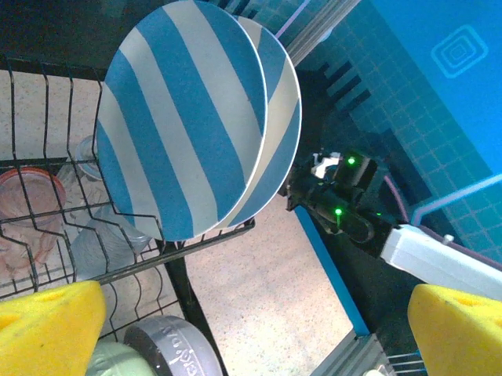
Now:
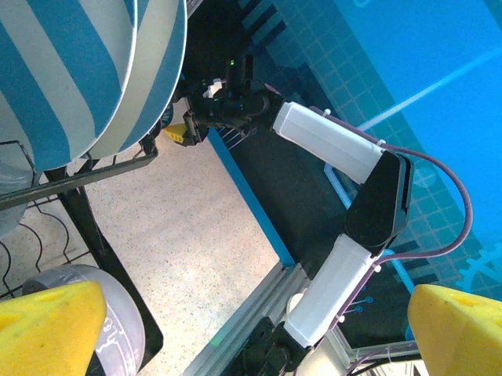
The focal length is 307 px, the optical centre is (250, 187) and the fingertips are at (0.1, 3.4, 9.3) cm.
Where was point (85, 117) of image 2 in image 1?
[210, 202]
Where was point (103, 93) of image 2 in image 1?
[229, 187]
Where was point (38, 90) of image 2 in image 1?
[174, 176]
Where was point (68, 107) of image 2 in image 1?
[196, 193]
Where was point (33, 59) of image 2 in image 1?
[173, 152]
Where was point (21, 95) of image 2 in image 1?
[159, 179]
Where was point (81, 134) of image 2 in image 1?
[204, 216]
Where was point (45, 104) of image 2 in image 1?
[177, 188]
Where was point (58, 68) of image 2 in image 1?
[192, 160]
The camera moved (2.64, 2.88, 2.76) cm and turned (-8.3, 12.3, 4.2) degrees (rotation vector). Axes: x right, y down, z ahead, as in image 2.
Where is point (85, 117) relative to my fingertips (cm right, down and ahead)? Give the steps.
In image 1: (210, 202)
Lens distortion: small
With the camera's turn undone = (210, 202) rotated by (8.3, -12.3, -4.2) degrees = (139, 162)
Disparity in x = 139 - 85 = 54 px
Pixels from centre = 139 - 250 = -111 px
Depth = (focal length × move right - pixels from centre × move ahead) / disparity = (307 × 2.64 - (-111) × 2.76) / 54 = (810.48 - (-306.36)) / 54 = 1116.84 / 54 = 20.7 cm
Right of the camera ≈ -11.3 cm
Down from the camera ≈ -4.8 cm
From the fingertips = (right, down, depth) - fingertips = (-11.3, -4.8, 20.7) - (0.1, 3.4, 9.3) = (-11.4, -8.2, 11.4) cm
Would closing now pinch that exact spot? no
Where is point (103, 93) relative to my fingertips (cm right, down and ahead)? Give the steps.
In image 1: (229, 187)
Lens distortion: small
With the camera's turn undone = (229, 187) rotated by (8.3, -12.3, -4.2) degrees = (158, 145)
Disparity in x = 158 - 103 = 55 px
Pixels from centre = 158 - 250 = -92 px
Depth = (focal length × move right - pixels from centre × move ahead) / disparity = (307 × 2.64 - (-92) × 2.76) / 55 = (810.48 - (-253.92)) / 55 = 1064.4 / 55 = 19.4 cm
Right of the camera ≈ -9.4 cm
Down from the camera ≈ -6.0 cm
From the fingertips = (right, down, depth) - fingertips = (-9.4, -6.0, 19.4) - (0.1, 3.4, 9.3) = (-9.5, -9.4, 10.1) cm
Would closing now pinch that exact spot? no
